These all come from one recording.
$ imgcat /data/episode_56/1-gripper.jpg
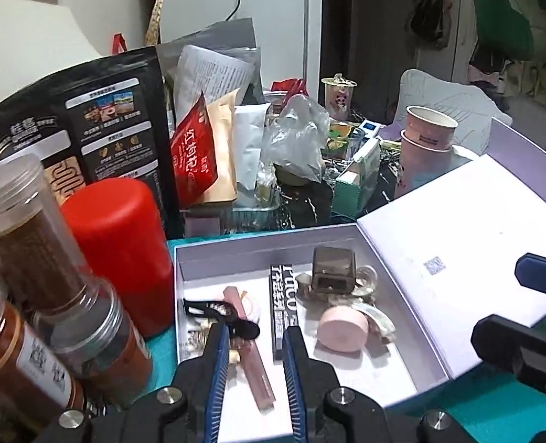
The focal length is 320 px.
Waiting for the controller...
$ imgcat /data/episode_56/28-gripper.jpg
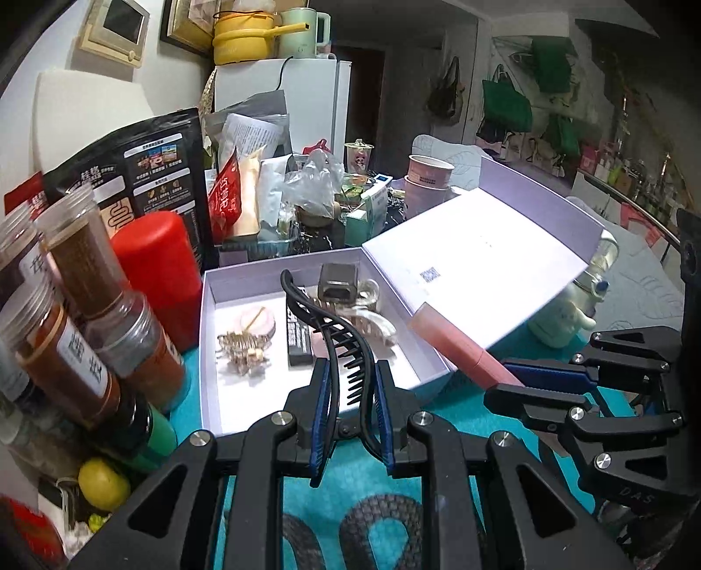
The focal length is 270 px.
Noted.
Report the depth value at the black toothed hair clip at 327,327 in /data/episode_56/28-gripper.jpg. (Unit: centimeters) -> 13.4 cm.
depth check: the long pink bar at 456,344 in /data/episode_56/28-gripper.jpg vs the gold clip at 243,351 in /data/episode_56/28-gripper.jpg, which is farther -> The gold clip.
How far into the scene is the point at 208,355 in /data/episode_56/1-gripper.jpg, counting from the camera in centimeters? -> 9.5 cm.
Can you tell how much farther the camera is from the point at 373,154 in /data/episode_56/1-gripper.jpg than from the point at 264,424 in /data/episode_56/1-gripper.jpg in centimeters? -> 24.8 cm.
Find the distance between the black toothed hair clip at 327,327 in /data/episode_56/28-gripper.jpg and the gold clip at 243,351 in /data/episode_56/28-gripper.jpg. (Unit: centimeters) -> 16.3 cm.
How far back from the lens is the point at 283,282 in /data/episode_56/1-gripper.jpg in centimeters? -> 35.6 cm.
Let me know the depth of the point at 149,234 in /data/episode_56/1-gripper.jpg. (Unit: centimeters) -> 27.1 cm.
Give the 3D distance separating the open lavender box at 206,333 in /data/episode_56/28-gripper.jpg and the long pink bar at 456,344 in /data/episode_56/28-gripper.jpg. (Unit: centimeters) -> 25.0 cm.
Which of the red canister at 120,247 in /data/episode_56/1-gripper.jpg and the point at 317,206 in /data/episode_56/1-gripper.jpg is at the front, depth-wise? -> The red canister at 120,247 in /data/episode_56/1-gripper.jpg.
